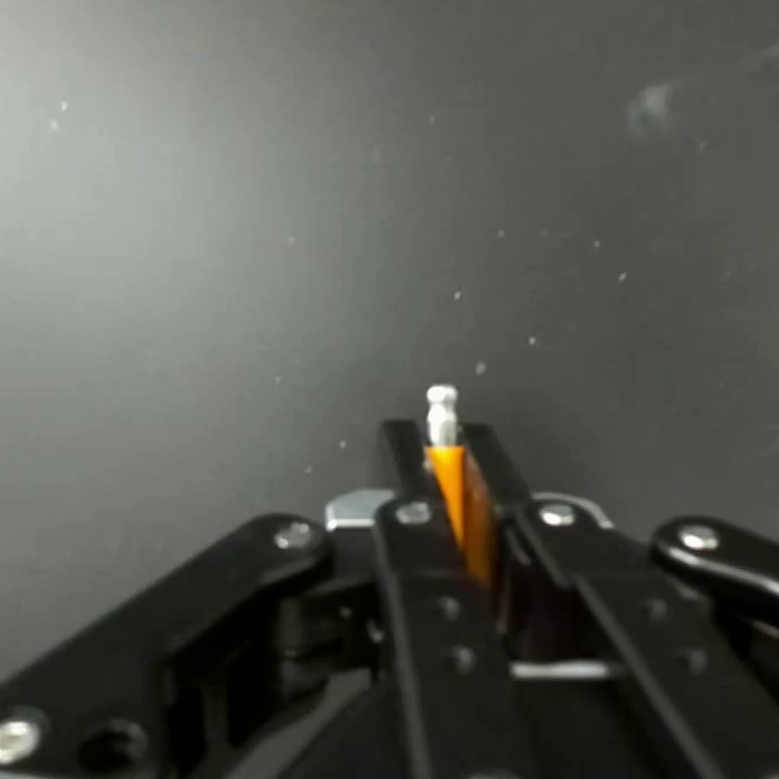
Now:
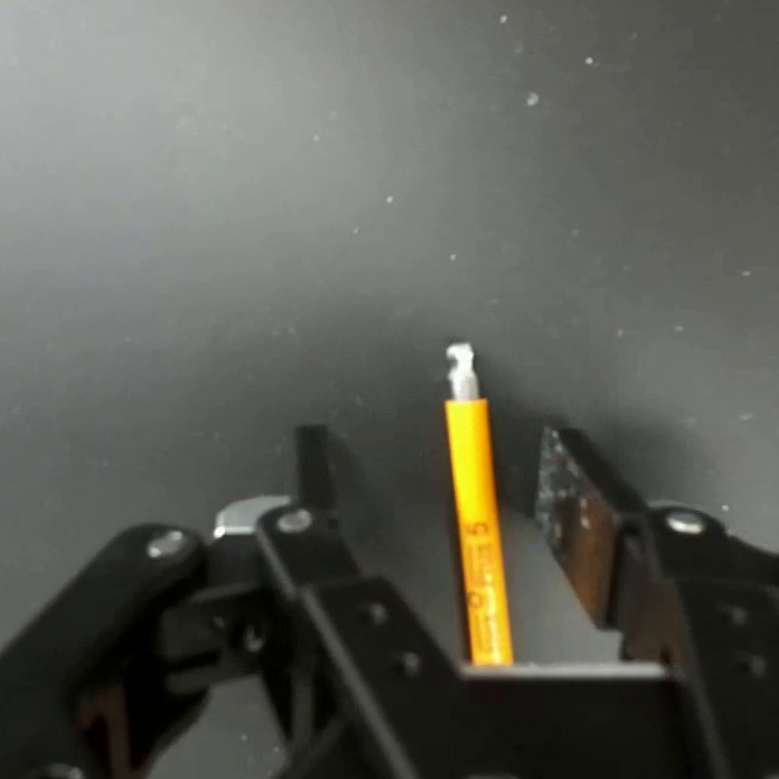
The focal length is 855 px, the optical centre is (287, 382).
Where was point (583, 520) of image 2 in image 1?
on the gripper
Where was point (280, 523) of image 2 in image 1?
on the gripper
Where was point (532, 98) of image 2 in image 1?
[480, 367]
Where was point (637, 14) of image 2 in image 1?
[575, 305]
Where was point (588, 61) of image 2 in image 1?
[531, 340]
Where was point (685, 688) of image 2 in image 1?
on the gripper
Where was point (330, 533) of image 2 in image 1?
on the gripper
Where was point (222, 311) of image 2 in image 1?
[167, 537]
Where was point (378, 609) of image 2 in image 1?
on the gripper
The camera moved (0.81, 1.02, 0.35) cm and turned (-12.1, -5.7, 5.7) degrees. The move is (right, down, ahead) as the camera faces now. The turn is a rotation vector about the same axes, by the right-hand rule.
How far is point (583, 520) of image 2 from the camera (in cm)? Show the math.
Same point in image 1: it moves with the camera, so can't triangulate
Depth ≈ 15.1 cm
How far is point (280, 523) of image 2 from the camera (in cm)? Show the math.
Same point in image 1: it moves with the camera, so can't triangulate
Depth ≈ 12.5 cm
